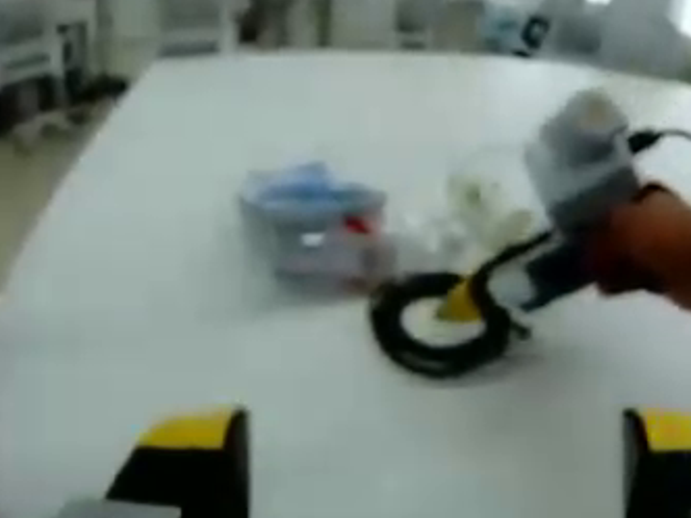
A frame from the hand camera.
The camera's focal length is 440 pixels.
**Question:** I'd like the distance from the camera to the point at column 200, row 173. Use inches.
**Answer:** 20.9 in

**Question:** Is the point at column 596, row 223 less than 20 in away from where the picture was taken? (Y/N)
**Answer:** Y

**Question:** Between the point at column 84, row 21 and the point at column 517, row 121, what's closest to the camera?
**Answer:** the point at column 517, row 121

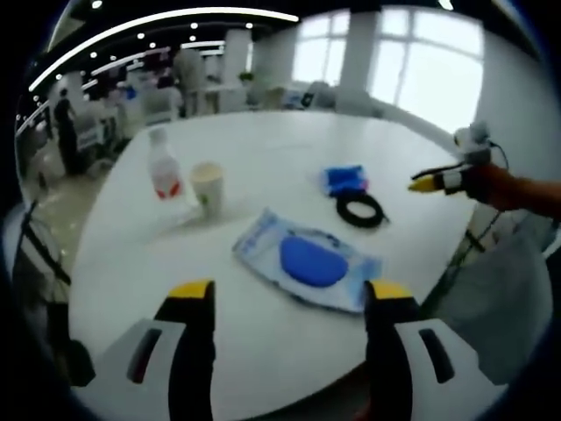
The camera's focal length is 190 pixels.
**Question:** I'd like the distance from the camera to the point at column 165, row 96. Use inches.
**Answer:** 62.9 in

**Question:** Is the point at column 396, row 250 less than 9 in away from where the picture was taken? (Y/N)
**Answer:** N

**Question:** Between the point at column 223, row 103 and the point at column 391, row 160, what's closest to the camera?
**Answer:** the point at column 391, row 160

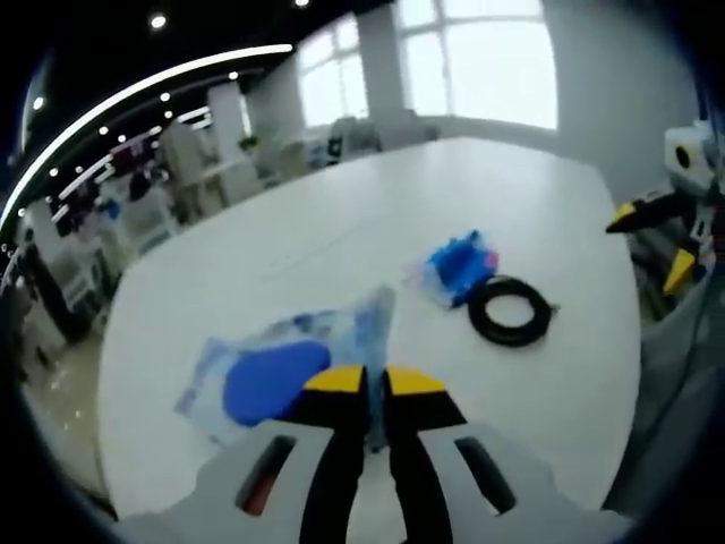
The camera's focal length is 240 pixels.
**Question:** I'd like the distance from the camera to the point at column 402, row 147. Use inches.
**Answer:** 54.0 in

**Question:** Is the point at column 532, row 112 less than 40 in away from where the picture was taken? (Y/N)
**Answer:** N

**Question:** Between the point at column 466, row 167 and the point at column 352, row 109, what's closest to the camera?
**Answer:** the point at column 466, row 167

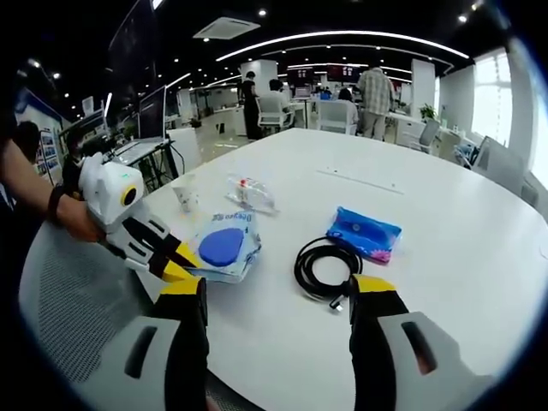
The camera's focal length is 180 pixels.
**Question:** I'd like the distance from the camera to the point at column 320, row 288. Use inches.
**Answer:** 8.9 in

**Question:** Is the point at column 152, row 152 less than 10 in away from where the picture was taken? (Y/N)
**Answer:** N

**Question:** Between the point at column 160, row 240 and the point at column 379, row 90, what's closest to the camera?
**Answer:** the point at column 160, row 240

